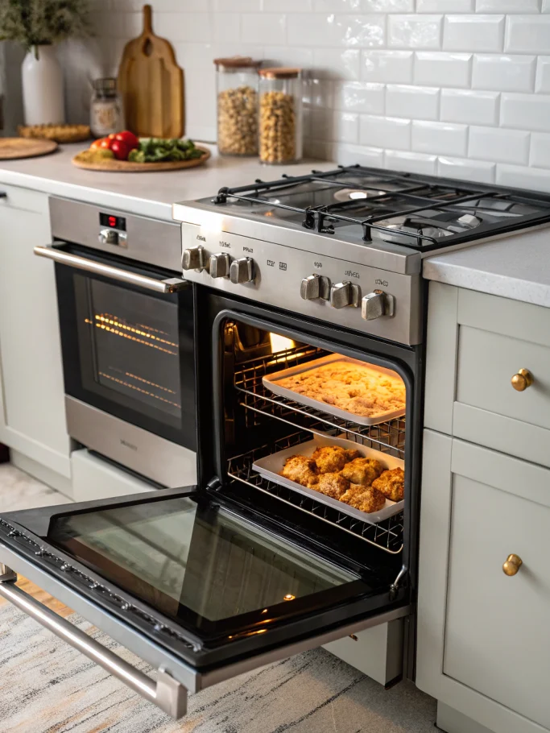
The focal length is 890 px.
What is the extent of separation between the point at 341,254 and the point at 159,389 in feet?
2.74

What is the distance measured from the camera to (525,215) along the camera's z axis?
192cm

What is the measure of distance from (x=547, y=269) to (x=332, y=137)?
1.33 m

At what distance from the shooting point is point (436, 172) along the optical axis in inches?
96.4

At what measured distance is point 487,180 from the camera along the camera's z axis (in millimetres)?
2328

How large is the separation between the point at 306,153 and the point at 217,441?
3.71 ft

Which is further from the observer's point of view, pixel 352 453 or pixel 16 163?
pixel 16 163

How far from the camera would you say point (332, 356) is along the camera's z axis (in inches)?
86.0

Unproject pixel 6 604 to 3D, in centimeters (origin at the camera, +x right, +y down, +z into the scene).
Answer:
(-71, 63, 237)

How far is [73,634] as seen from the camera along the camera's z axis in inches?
63.3

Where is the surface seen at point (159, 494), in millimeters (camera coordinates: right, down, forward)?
(-256, 283, 1970)

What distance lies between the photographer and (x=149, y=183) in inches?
97.3

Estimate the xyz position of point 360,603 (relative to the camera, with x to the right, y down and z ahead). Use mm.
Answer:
(156, 434, 1634)

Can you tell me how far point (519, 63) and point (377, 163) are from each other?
0.55m

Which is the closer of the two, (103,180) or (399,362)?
(399,362)

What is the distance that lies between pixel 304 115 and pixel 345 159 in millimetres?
221

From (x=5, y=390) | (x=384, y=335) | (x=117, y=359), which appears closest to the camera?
(x=384, y=335)

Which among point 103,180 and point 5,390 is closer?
point 103,180

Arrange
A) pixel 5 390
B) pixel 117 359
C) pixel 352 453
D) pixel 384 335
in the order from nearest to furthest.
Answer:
pixel 384 335, pixel 352 453, pixel 117 359, pixel 5 390

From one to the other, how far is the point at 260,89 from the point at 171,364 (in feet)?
3.09

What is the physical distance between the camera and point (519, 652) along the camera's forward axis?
64.4 inches

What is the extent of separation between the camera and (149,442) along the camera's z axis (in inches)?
95.3

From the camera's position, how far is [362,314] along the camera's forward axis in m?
1.64
